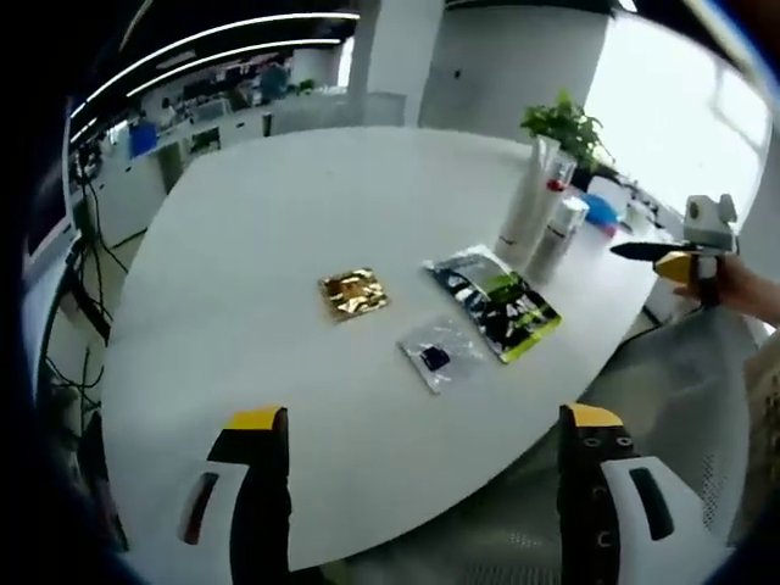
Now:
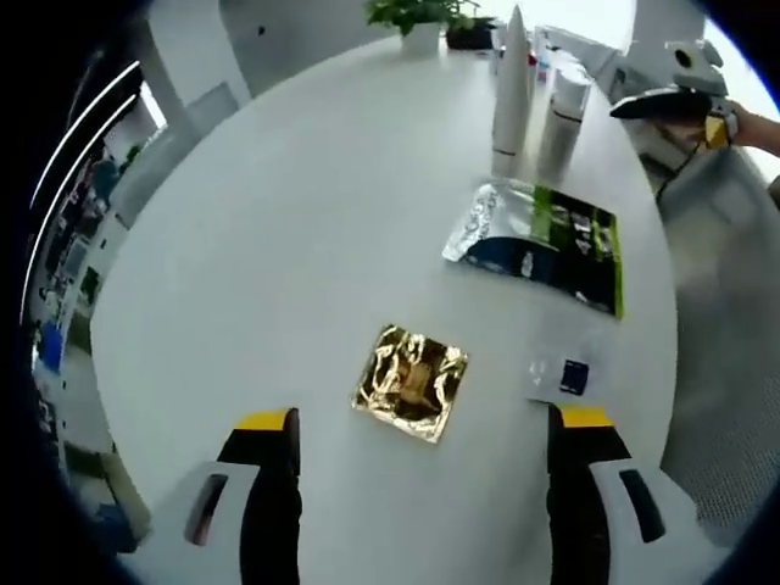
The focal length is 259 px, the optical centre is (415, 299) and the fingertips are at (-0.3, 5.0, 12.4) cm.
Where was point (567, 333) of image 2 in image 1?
[453, 336]
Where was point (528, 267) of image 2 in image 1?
[462, 295]
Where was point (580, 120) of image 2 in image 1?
[565, 236]
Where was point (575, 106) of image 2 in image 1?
[563, 224]
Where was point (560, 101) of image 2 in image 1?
[553, 218]
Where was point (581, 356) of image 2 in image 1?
[450, 352]
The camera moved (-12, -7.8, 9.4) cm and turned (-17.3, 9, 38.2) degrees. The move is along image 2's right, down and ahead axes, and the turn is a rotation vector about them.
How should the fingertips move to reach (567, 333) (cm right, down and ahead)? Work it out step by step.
Match in image 1: (453, 336)
Lens distortion: too large to triangulate
Depth by eye ≈ 16.4 cm
Right of the camera ≈ 11.0 cm
Down from the camera ≈ 2.4 cm
Offset = (right, down, depth) - fingertips = (11.0, 2.4, 16.4) - (-0.3, 5.0, 12.4) = (11.3, -2.6, 4.0) cm
If I closed now, would that point be between the fingertips? no
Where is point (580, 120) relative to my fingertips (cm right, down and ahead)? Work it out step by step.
Match in image 1: (565, 236)
Lens distortion: too large to triangulate
Depth by eye ≈ 15.5 cm
Right of the camera ≈ 15.0 cm
Down from the camera ≈ -16.3 cm
Offset = (right, down, depth) - fingertips = (15.0, -16.3, 15.5) - (-0.3, 5.0, 12.4) = (15.3, -21.3, 3.1) cm
If I closed now, would that point be between the fingertips? no
